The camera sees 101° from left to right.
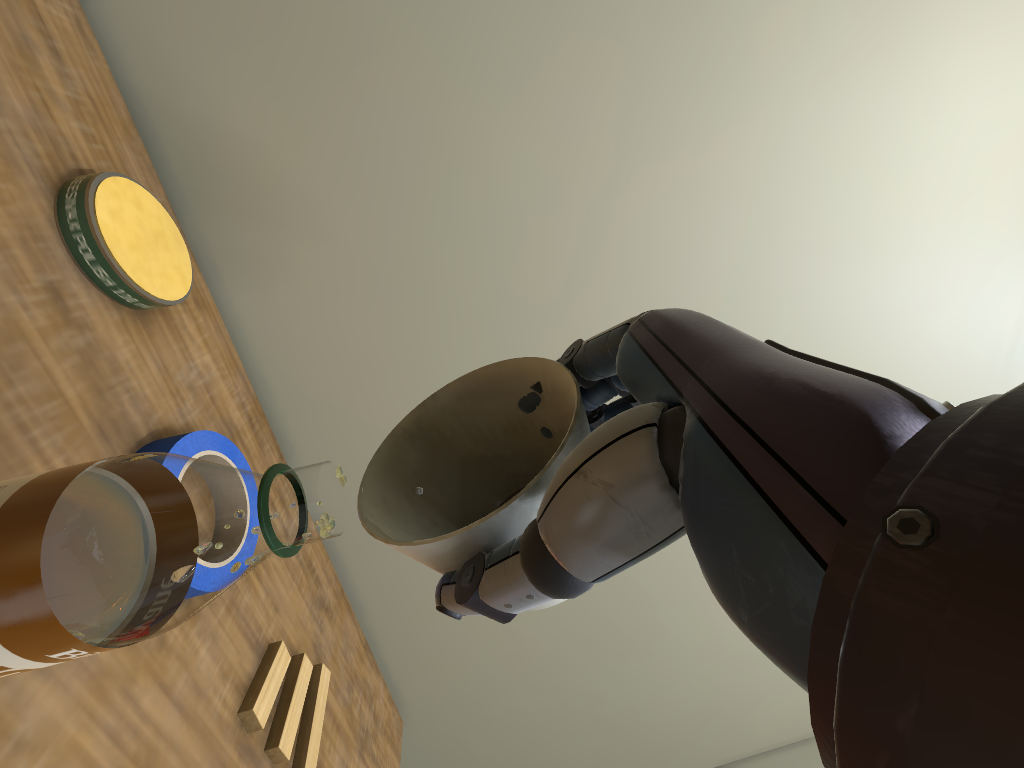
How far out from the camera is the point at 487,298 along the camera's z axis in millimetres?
458

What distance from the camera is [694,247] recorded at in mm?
474

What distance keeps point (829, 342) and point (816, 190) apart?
19.4 centimetres

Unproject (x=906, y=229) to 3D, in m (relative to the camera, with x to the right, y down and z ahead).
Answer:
(0.475, -0.186, 0.508)

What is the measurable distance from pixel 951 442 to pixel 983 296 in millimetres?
797

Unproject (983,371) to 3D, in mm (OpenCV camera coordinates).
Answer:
(683, -18, 610)

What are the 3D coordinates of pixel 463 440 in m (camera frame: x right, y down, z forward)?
(-0.021, 0.025, 0.185)

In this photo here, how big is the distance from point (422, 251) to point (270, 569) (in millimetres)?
339

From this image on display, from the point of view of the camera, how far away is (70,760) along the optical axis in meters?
0.199

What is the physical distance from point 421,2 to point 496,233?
195 mm

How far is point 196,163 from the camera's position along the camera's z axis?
1.226ft

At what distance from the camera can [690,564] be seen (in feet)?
2.166

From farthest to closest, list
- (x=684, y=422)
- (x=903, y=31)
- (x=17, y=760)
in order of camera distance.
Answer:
(x=903, y=31) > (x=17, y=760) > (x=684, y=422)

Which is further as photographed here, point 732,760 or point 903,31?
point 732,760

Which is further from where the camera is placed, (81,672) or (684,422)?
(81,672)

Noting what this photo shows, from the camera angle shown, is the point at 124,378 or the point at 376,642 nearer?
the point at 124,378

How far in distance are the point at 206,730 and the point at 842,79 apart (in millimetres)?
785

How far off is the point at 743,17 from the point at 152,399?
0.602 metres

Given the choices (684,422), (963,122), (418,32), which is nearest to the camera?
(684,422)

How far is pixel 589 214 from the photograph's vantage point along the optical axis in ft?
1.453

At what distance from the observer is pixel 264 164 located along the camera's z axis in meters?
0.382

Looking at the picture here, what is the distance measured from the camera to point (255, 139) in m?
0.374

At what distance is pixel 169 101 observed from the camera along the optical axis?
1.165ft
